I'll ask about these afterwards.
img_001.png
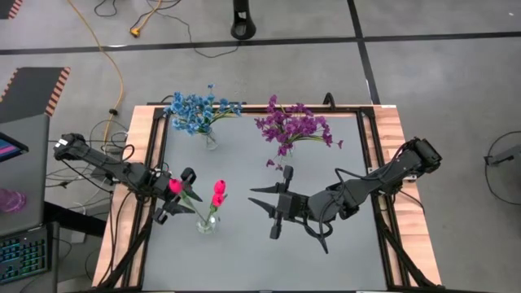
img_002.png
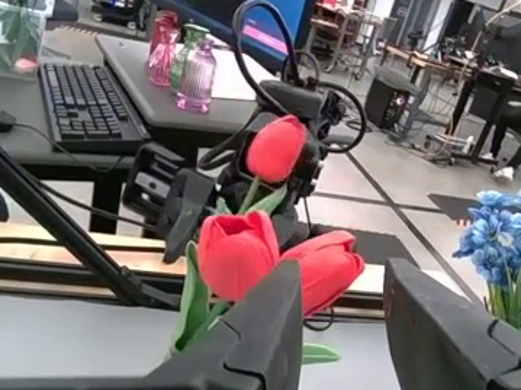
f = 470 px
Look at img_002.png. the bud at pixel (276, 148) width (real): 0.03 meters
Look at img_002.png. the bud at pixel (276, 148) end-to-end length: 0.05 meters
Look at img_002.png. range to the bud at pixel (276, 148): 0.32 meters
